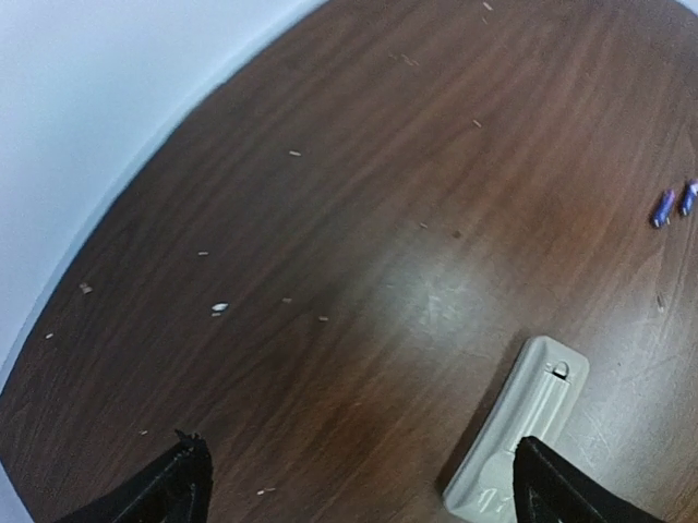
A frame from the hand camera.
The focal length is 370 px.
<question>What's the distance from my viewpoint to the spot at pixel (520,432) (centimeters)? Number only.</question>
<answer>20.0</answer>
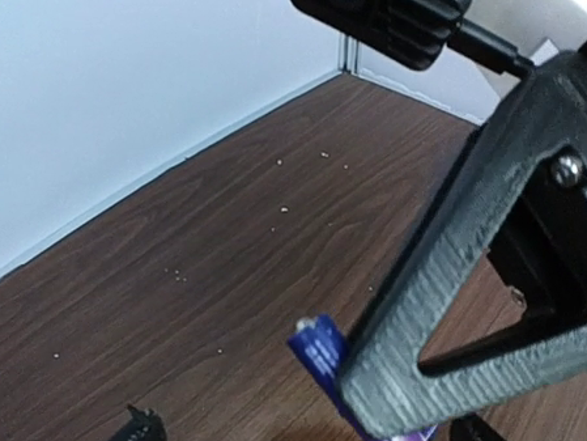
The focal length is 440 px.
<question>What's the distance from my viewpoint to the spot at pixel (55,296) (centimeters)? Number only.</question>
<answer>39.9</answer>
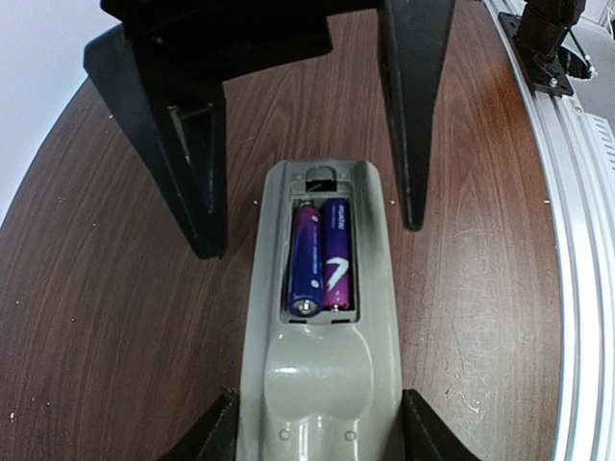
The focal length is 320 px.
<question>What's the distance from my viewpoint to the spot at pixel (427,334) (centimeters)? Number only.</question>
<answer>22.1</answer>
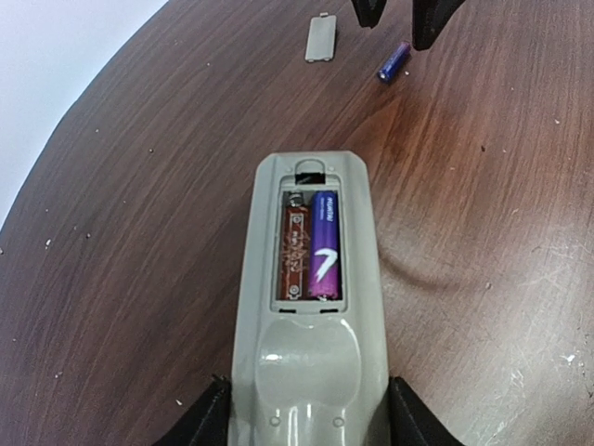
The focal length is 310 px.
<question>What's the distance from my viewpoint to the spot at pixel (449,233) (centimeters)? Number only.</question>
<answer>16.3</answer>
